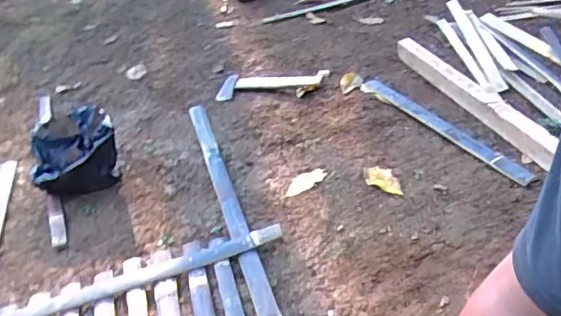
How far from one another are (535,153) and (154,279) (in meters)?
0.678

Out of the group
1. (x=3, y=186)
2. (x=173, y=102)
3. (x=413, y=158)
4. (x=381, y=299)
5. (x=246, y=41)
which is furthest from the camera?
(x=246, y=41)

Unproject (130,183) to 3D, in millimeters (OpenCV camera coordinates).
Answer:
(-308, 52, 1139)

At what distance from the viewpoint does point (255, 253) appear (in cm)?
86.2

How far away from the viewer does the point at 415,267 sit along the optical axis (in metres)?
0.793

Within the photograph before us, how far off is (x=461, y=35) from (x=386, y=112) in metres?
0.336

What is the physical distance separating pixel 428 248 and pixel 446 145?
0.906 feet

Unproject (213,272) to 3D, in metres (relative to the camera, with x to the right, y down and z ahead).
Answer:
(-0.105, 0.180, 0.863)

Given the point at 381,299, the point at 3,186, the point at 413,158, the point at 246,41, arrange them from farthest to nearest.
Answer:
the point at 246,41 → the point at 3,186 → the point at 413,158 → the point at 381,299

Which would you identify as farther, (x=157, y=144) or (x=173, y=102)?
(x=173, y=102)

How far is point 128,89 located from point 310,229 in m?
0.810

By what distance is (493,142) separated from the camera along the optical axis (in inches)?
39.04

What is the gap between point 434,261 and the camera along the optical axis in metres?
0.797

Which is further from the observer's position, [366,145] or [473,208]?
[366,145]

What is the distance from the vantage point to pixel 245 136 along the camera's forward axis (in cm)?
118.7

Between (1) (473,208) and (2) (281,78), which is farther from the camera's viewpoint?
(2) (281,78)

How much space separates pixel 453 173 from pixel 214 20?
1.127m

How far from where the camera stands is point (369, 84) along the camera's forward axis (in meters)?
1.226

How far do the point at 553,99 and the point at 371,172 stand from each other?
16.06 inches

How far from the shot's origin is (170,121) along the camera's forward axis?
4.319ft

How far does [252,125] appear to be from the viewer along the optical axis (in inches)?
47.69

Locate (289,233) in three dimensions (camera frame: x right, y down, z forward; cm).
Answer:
(1.6, 12.6, 90.7)

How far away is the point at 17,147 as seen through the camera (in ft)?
4.351
